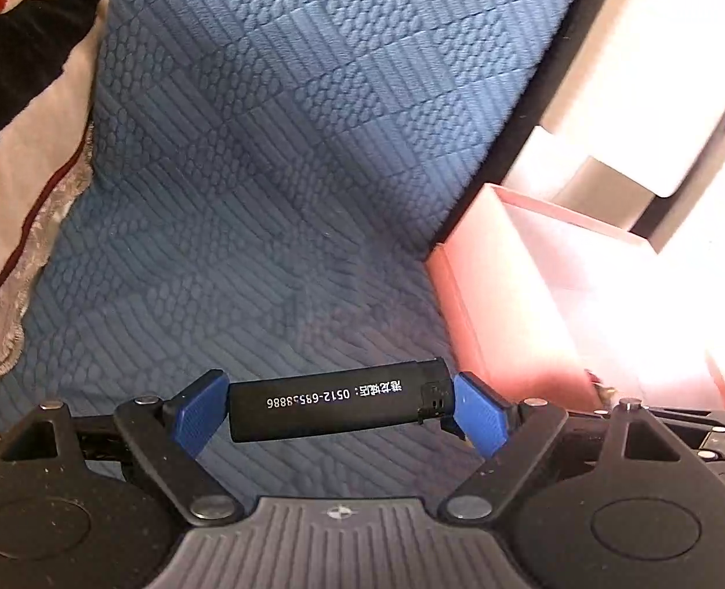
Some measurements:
The spot at pixel (x=133, y=108) has a depth from the camera of 0.295 metres.
In this image, the depth of the spot at pixel (x=532, y=110) is roughly 0.345 metres.
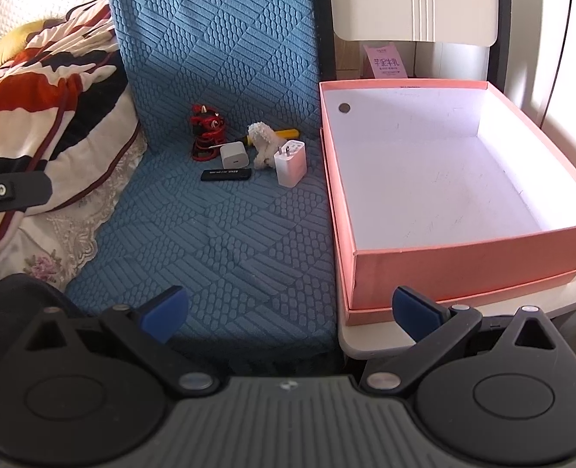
The spot at pixel (x=509, y=60) has a depth from the camera of 0.505 metres.
In this image, the depth of the spot at pixel (x=402, y=179) is roughly 0.449 metres.
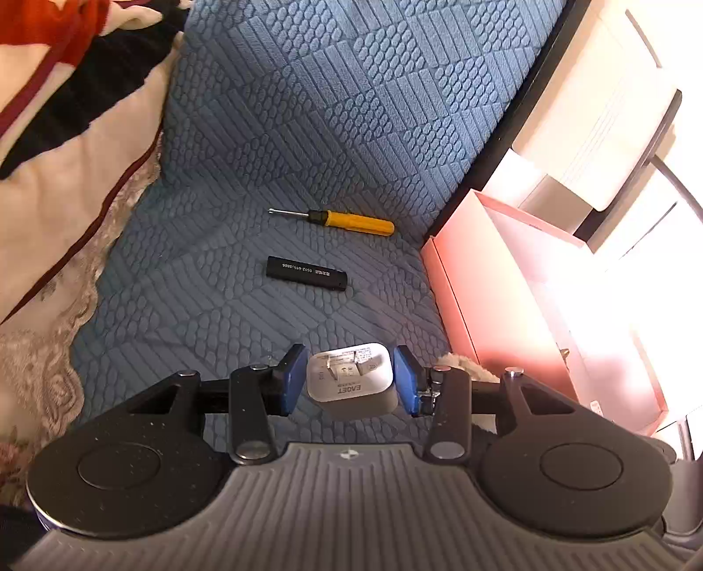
The spot at pixel (x=73, y=207) has a depth from the camera of 0.159 metres.
In this image, the depth of the spot at pixel (x=484, y=392) is roughly 0.094 metres.
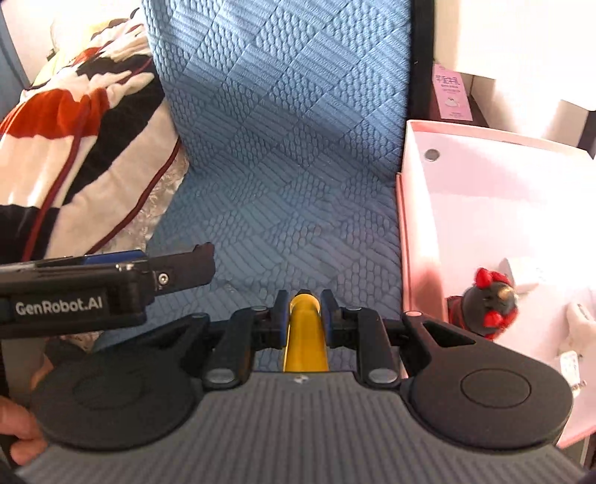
The spot at pixel (x=384, y=244) has a depth from the camera of 0.317 metres.
In this image, the depth of the spot at pixel (x=233, y=403) is roughly 0.046 metres.
